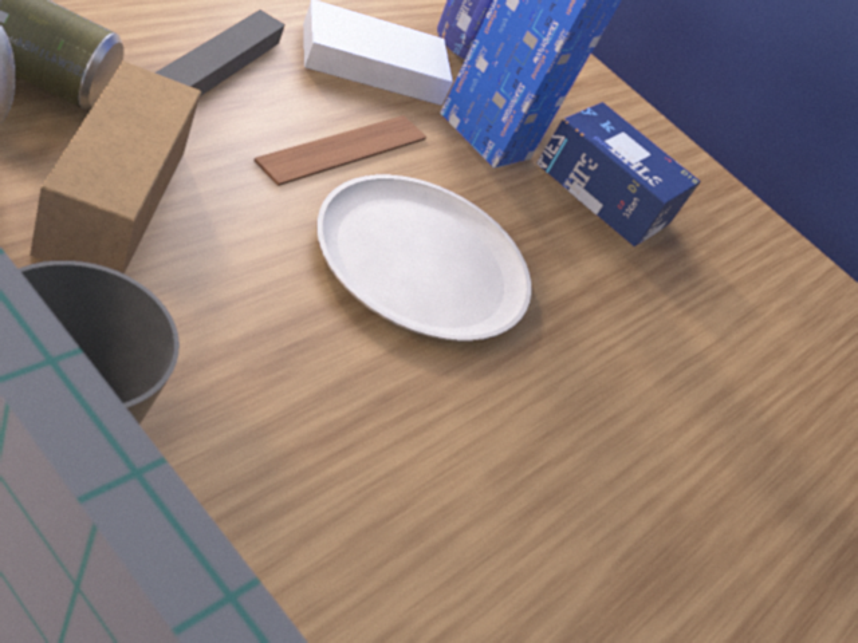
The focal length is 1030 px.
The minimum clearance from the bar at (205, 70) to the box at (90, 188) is 0.030 m.
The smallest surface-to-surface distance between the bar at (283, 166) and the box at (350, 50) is 0.033 m.
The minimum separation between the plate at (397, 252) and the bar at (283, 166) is 0.023 m.
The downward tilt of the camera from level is 41°.
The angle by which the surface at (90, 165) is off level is 0°.
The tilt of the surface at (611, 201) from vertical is 0°.
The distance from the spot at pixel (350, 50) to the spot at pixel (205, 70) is 0.129 m.
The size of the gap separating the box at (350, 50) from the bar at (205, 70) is 0.020 m.
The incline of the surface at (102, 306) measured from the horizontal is 81°.
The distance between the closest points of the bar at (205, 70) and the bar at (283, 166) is 0.063 m.
